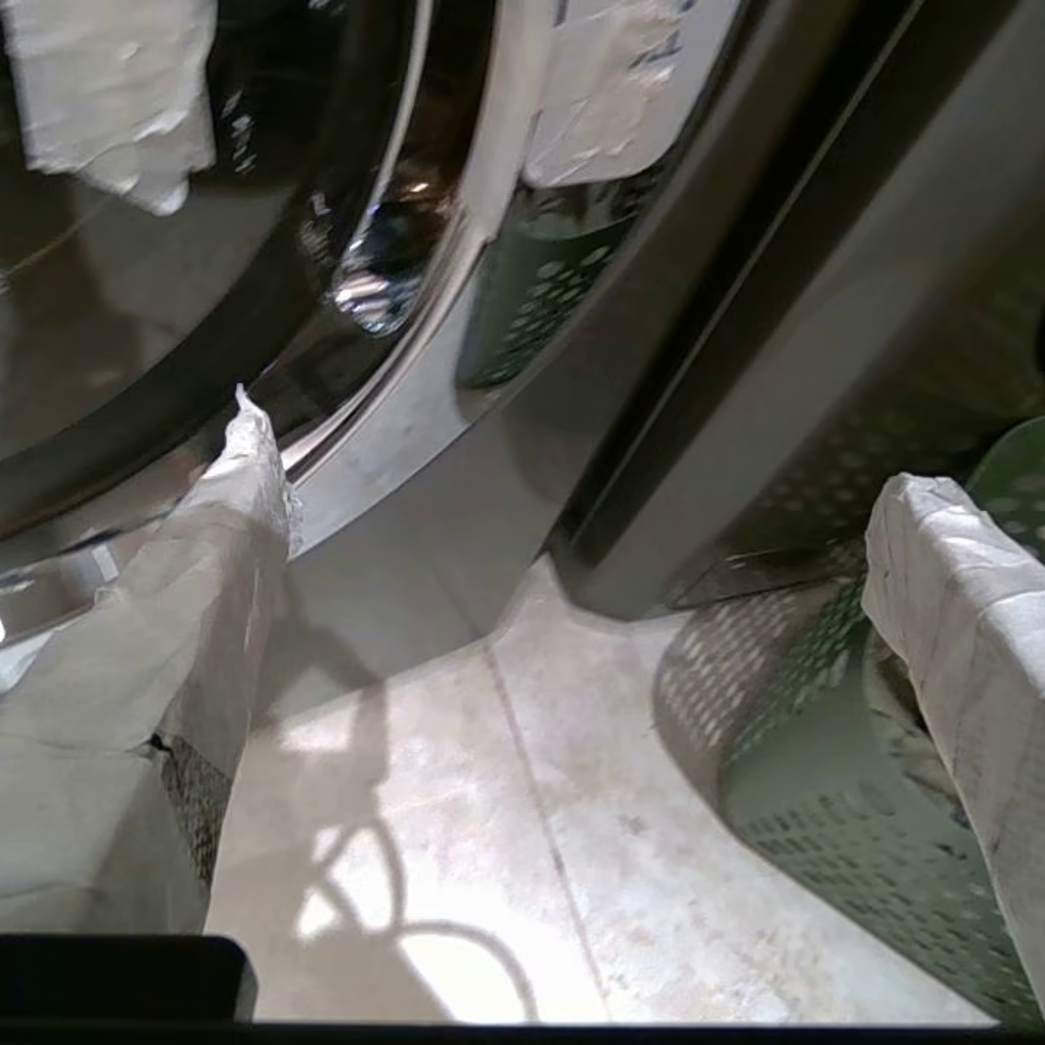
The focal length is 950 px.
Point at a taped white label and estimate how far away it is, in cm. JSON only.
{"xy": [103, 55], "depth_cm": 17.0}
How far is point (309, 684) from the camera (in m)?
0.635
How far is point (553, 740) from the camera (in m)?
0.723
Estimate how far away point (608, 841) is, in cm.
70.1
